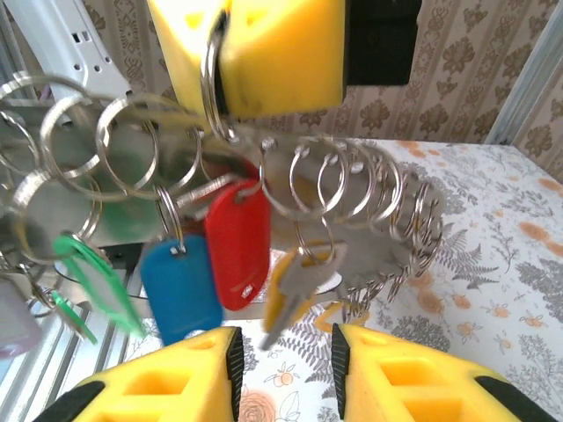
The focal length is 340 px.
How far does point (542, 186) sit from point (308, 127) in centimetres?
46.2

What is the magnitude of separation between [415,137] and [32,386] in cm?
80.1

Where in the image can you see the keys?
[237, 241]

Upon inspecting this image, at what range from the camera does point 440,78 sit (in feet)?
2.363

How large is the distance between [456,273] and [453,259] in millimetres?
24

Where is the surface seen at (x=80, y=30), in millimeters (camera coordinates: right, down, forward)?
(-194, -172, 323)

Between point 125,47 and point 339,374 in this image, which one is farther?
point 125,47

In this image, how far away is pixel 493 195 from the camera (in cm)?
58.0

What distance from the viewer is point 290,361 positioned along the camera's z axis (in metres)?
0.320

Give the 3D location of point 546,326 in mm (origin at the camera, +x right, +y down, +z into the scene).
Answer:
(294, 130, 380)

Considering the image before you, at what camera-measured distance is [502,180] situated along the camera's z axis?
62.4 cm

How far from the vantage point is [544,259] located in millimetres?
466

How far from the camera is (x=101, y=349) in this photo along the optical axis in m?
0.312

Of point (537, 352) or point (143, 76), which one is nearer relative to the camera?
point (537, 352)

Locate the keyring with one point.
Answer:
(365, 207)

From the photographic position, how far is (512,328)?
37.3 cm

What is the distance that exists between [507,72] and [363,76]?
0.773 metres

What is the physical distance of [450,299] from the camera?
39.6cm

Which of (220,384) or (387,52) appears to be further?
(387,52)
